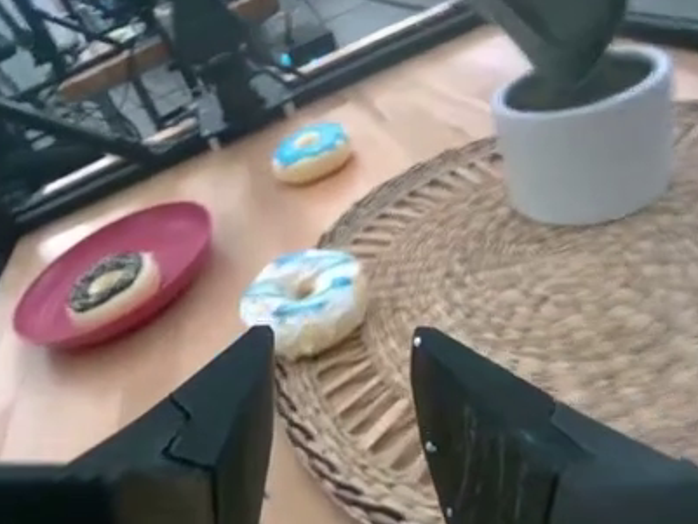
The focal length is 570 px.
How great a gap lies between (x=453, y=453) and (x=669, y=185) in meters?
0.339

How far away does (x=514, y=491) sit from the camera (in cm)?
7.0

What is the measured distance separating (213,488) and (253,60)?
0.719m

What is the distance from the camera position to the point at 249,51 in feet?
2.319

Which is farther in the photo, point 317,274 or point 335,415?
point 317,274

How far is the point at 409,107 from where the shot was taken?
62.2 cm

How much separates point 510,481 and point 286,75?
754 mm

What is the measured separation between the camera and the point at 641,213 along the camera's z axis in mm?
353

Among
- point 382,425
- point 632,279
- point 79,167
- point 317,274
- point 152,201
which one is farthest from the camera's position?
point 79,167

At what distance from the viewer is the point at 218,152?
72.4 cm

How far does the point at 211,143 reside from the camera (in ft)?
2.386

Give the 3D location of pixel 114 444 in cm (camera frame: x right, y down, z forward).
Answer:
(-2.7, 2.1, 6.2)

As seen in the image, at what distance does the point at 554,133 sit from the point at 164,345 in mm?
295

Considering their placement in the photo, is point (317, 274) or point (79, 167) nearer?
point (317, 274)

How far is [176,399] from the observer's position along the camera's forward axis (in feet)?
0.244

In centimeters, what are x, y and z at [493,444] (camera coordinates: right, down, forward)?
(1.8, 2.4, 7.4)

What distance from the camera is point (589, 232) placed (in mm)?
353

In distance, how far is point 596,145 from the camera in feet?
1.075

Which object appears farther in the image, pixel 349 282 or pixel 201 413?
pixel 349 282

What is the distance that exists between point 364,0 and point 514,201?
3.825 metres

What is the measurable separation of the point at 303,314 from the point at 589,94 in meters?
0.210

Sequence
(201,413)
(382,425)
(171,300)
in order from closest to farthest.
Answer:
(201,413) < (382,425) < (171,300)

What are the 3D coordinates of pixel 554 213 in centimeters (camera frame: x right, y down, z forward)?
(12.6, -3.0, 36.2)
